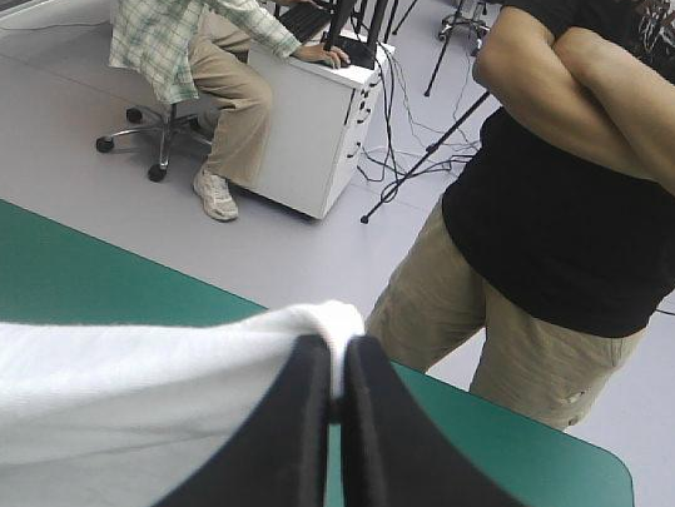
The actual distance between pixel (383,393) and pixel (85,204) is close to 2.16 m.
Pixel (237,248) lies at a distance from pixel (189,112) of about 0.80 m.
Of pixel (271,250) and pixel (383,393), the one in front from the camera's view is pixel (383,393).
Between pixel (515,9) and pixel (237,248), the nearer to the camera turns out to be pixel (515,9).
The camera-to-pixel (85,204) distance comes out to 2.07 m.
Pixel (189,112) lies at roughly 2.55 m from the camera.
